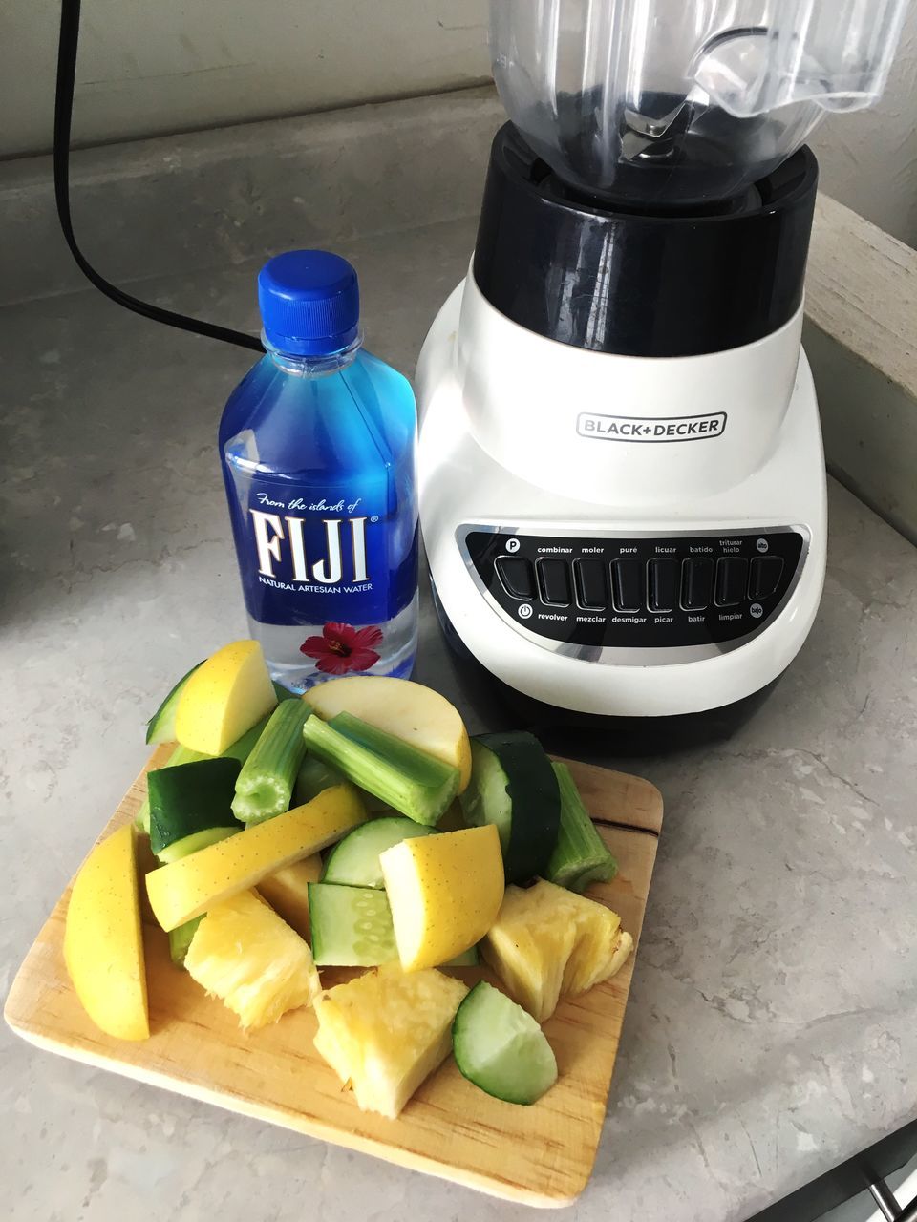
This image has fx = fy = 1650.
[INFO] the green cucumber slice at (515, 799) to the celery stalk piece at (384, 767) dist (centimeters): 5.0
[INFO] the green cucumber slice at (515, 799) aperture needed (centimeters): 3.6
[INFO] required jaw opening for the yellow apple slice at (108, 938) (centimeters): 2.8
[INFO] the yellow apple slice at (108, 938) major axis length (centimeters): 7.1
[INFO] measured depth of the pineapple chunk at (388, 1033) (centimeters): 55.9
